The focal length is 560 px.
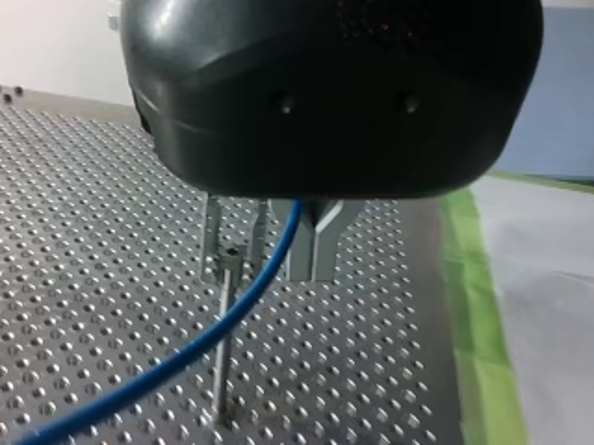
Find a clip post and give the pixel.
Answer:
(225, 305)

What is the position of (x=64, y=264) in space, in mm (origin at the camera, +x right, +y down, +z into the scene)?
(-187, 33, 444)

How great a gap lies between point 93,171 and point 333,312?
302 mm

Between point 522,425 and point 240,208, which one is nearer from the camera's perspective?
point 522,425

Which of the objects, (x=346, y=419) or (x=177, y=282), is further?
(x=177, y=282)

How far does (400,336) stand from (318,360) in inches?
2.91

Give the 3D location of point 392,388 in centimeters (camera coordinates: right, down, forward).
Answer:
(6.5, 11.2, 38.2)

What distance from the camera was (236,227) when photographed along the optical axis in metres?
0.528

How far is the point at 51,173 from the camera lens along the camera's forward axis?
56.2 centimetres

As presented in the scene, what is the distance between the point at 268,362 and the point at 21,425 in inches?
6.17

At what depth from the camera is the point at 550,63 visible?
942 mm

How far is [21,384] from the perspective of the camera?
1.112ft

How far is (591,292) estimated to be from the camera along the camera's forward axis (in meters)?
0.535

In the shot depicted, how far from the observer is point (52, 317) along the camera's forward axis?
39.2 cm

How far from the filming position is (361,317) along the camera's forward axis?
0.443m

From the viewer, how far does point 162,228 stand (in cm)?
50.6

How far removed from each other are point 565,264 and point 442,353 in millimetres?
222

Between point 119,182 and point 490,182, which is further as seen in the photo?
point 490,182
